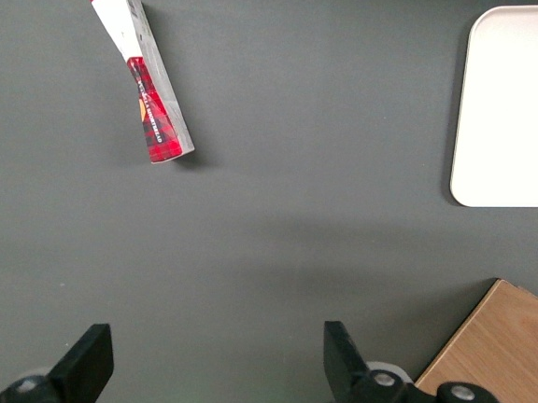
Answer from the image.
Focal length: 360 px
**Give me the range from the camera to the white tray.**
~0.520 metres

